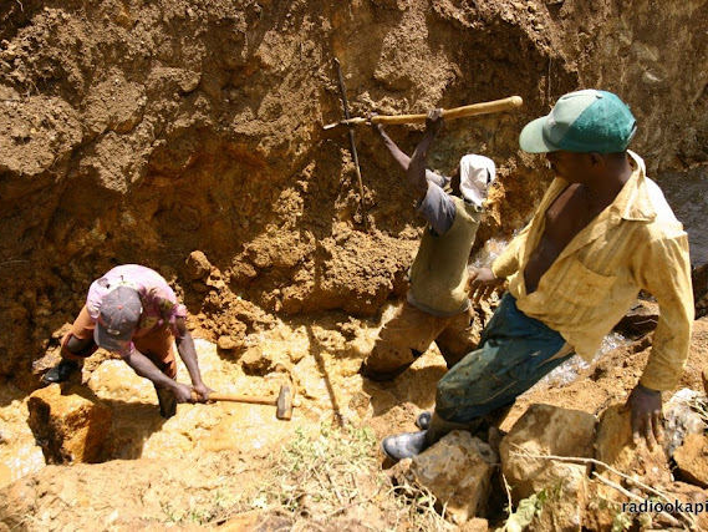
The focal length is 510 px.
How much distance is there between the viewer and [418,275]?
11.2 feet

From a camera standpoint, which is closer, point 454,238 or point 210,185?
point 454,238

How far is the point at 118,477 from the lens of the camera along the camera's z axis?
8.79 ft

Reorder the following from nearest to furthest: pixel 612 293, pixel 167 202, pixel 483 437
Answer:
pixel 612 293 < pixel 483 437 < pixel 167 202

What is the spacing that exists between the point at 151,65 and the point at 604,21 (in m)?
4.26

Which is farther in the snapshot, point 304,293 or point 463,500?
point 304,293

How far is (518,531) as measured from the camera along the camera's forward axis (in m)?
2.12

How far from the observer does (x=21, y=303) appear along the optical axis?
3.57 m

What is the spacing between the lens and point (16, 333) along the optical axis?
358cm

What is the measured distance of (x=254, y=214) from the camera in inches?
164

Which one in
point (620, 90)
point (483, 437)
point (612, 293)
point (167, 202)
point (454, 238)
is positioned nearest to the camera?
point (612, 293)

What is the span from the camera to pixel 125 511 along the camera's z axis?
2.43 meters

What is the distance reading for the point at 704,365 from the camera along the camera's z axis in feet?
9.37

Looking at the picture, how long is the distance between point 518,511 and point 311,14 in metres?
3.51

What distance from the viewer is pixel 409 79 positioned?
171 inches

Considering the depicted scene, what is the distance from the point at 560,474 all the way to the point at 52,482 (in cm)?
237

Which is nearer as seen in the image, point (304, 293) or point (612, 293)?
point (612, 293)

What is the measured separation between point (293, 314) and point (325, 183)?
45.5 inches

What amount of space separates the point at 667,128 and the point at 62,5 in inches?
252

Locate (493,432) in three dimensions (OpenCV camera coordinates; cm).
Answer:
(71, 85, 260)

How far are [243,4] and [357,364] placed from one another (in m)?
2.79

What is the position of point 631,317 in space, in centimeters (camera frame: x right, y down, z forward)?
(256, 47, 467)

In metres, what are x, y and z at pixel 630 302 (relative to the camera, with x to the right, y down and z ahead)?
(1.17, 0.15, 2.15)
